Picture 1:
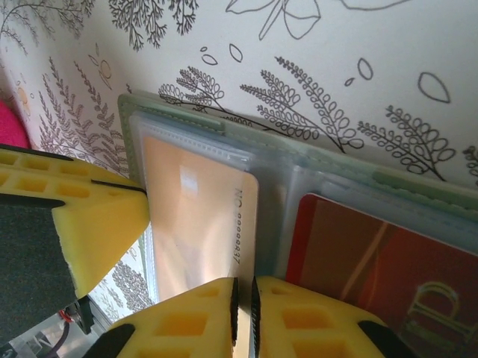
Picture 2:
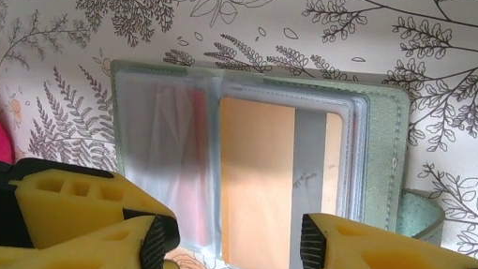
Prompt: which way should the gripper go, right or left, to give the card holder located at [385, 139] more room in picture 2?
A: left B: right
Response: A

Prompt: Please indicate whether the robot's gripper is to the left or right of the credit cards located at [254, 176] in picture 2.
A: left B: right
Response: A

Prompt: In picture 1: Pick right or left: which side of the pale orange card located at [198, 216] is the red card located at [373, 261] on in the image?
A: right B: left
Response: A

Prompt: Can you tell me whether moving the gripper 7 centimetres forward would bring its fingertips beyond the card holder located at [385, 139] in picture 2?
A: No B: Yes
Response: B

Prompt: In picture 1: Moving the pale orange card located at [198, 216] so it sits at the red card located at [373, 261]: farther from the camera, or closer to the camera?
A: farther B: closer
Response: B

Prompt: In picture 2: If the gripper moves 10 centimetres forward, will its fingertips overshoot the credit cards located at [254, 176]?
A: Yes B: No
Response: A

